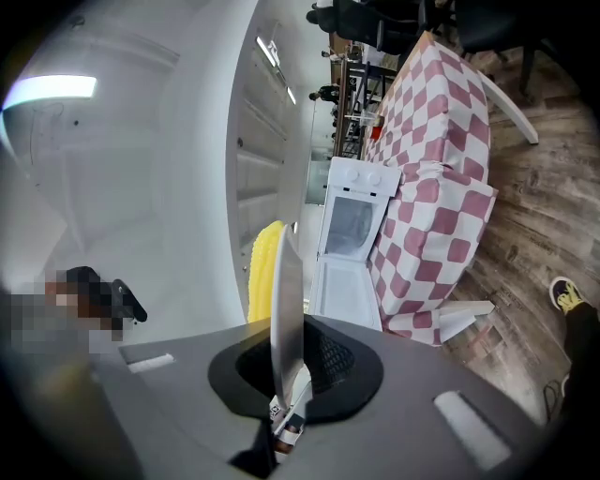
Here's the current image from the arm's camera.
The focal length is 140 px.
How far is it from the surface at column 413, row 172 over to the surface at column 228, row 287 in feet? Around 8.4 ft, point to point.
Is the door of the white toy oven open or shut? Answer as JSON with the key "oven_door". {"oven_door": "open"}
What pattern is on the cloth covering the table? Checkered, in dusty pink and white
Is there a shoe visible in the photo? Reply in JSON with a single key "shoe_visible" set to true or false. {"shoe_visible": true}
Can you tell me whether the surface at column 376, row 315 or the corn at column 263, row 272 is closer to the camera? It looks like the corn at column 263, row 272 is nearer.
